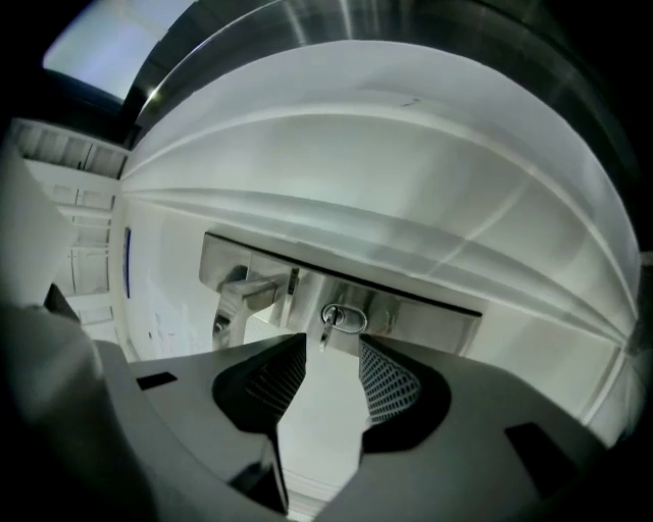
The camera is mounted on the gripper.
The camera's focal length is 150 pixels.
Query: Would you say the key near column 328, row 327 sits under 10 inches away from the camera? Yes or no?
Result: Yes.
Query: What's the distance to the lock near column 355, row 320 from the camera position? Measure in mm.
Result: Around 125 millimeters.
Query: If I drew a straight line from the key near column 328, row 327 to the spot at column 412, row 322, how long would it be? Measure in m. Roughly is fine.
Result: Around 0.07 meters.
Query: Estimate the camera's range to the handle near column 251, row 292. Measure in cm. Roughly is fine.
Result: Around 10 centimeters.
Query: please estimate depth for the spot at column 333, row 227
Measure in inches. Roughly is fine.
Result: Around 4 inches.
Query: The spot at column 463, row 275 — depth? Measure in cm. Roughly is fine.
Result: Around 9 centimeters.
